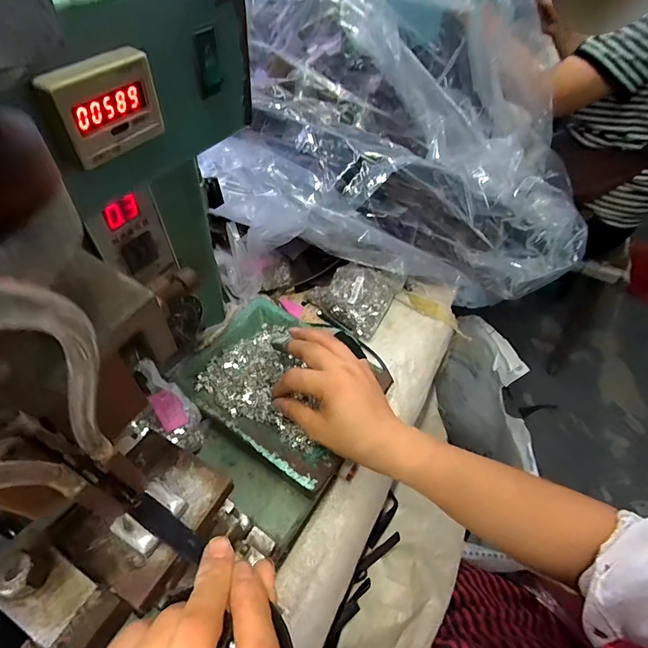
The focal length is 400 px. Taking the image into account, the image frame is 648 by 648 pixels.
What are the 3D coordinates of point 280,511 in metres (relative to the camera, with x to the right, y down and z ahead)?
(-0.042, 0.180, 0.383)

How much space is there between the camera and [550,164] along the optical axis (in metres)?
2.046

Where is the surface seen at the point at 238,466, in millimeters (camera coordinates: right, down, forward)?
(-88, 146, 409)

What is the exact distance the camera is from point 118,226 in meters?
0.272

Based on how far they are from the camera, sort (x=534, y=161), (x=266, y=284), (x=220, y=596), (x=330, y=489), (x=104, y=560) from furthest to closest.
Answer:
(x=534, y=161), (x=266, y=284), (x=330, y=489), (x=104, y=560), (x=220, y=596)

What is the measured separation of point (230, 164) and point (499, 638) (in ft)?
2.185

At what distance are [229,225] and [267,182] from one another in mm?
82

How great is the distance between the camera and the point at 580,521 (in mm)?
340

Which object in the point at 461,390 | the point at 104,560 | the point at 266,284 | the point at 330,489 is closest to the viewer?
the point at 104,560

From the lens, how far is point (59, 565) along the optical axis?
21.6 cm

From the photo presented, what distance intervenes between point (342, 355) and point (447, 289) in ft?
1.127

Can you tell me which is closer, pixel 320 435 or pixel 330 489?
pixel 320 435

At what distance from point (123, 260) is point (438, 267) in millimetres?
459

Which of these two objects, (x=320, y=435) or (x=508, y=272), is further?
(x=508, y=272)

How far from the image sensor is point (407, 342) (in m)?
0.585

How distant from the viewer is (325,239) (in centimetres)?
59.5

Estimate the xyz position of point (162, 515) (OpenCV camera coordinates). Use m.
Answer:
(-0.093, 0.110, 0.229)

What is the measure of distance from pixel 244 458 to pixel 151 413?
0.103 metres

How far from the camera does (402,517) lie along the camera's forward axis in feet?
1.884

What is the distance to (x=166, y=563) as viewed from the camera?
22.3 centimetres

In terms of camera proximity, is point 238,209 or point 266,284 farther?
point 266,284

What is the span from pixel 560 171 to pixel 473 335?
5.510 feet

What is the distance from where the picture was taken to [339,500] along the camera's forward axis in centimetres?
43.3
